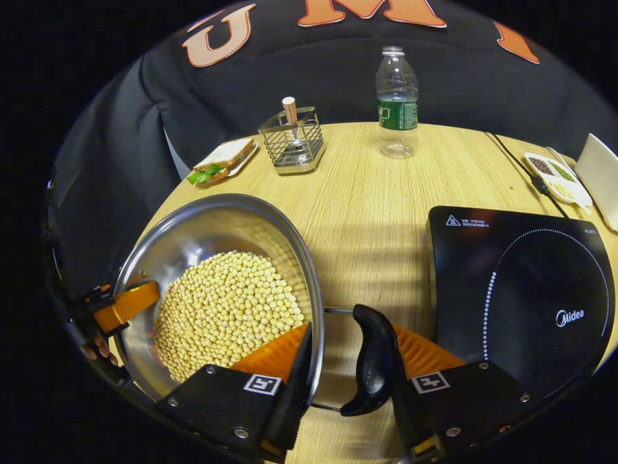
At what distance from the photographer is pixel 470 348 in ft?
0.29

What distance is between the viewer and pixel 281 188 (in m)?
0.32

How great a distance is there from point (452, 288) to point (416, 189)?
0.578ft

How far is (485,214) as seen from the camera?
0.510 ft

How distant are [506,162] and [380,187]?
293 millimetres

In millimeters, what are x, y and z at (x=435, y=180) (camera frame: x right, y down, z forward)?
(176, -89, 257)

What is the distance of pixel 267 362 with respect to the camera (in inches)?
3.23

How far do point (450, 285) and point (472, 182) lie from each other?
222 mm

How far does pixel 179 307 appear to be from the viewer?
0.20 metres

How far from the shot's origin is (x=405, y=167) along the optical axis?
0.29m

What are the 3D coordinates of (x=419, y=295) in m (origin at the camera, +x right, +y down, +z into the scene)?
(0.097, 0.063, 0.162)

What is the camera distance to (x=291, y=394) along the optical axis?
0.06 meters

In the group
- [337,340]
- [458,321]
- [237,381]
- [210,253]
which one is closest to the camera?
[237,381]

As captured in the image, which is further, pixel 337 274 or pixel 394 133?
pixel 394 133

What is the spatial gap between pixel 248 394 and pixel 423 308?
160mm

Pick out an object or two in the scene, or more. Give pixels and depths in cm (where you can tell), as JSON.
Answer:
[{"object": "wooden table", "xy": [374, 193], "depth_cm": 26.4}, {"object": "water bottle", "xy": [398, 103]}, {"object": "black induction cooktop", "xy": [523, 290]}]

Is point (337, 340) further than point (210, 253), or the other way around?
point (210, 253)

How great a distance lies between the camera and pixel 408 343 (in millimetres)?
89
